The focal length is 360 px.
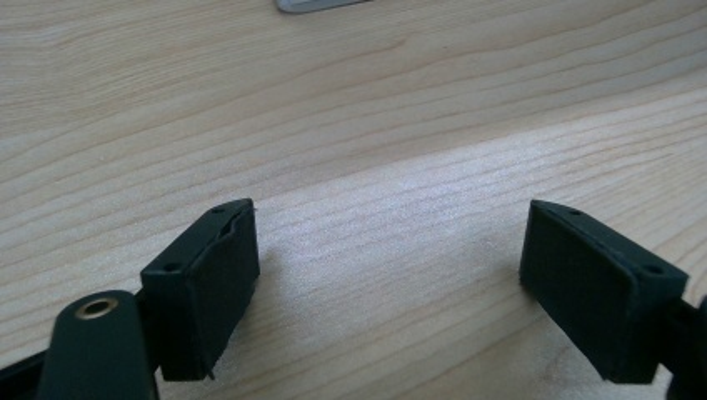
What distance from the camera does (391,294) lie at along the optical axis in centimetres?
10.1

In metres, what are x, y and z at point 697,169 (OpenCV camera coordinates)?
(0.116, -0.011, 0.121)

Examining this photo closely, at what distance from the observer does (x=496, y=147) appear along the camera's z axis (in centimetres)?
12.6

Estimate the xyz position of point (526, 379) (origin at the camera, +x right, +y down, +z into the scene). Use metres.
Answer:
(0.043, 0.045, 0.090)

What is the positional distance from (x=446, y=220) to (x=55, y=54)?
0.170m

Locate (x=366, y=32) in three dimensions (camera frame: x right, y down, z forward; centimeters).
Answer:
(0.5, -7.2, 15.5)

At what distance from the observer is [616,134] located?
0.421 ft

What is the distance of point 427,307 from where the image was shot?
9.9 cm

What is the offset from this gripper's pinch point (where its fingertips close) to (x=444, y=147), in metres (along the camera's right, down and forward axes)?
(0.022, -0.026, 0.012)

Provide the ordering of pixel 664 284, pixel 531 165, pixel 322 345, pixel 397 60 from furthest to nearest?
pixel 397 60
pixel 531 165
pixel 322 345
pixel 664 284

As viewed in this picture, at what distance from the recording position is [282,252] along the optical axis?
10.7cm

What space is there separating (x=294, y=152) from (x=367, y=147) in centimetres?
2.5

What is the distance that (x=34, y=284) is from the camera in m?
0.102

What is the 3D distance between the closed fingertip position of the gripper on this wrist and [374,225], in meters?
0.004

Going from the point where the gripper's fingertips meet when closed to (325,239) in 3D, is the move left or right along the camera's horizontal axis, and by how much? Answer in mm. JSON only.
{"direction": "left", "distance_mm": 18}

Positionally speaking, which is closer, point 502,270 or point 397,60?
point 502,270

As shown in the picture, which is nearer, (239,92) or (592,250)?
(592,250)

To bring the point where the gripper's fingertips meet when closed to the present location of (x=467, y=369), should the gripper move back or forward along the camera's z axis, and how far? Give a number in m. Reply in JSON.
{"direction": "back", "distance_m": 0.022}

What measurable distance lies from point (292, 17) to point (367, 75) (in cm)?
4.9

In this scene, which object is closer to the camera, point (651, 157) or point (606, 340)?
point (606, 340)

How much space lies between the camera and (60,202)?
11.5 centimetres

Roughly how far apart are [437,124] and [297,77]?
5.8 centimetres

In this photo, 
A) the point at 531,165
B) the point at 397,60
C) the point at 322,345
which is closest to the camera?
the point at 322,345

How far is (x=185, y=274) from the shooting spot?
6.1 centimetres

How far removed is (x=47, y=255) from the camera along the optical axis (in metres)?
0.106

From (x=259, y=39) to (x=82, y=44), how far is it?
0.075 meters

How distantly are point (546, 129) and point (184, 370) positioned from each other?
0.132 meters
